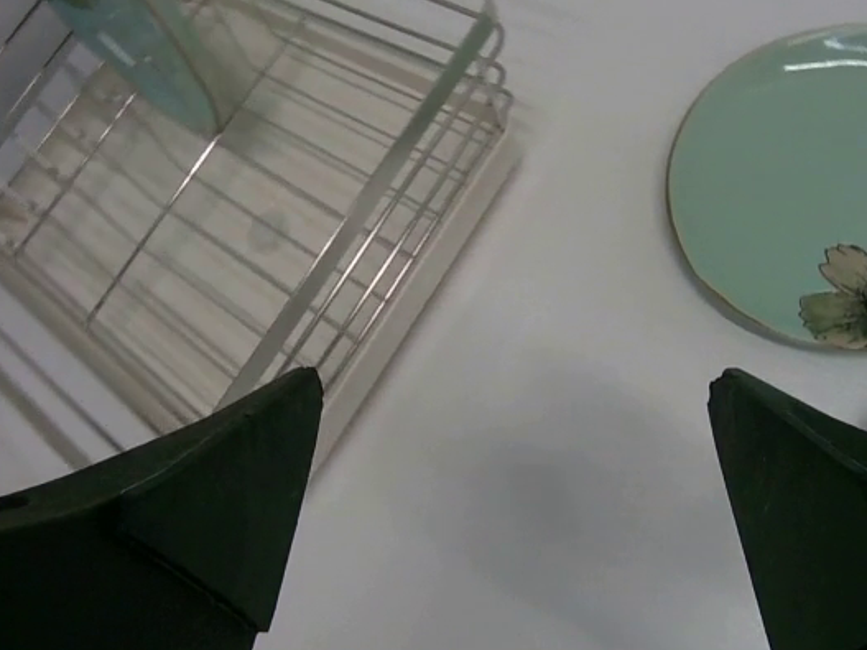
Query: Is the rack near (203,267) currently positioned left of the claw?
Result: Yes.
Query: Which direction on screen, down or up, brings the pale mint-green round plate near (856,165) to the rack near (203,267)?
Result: down
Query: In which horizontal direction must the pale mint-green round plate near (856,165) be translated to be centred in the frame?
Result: left
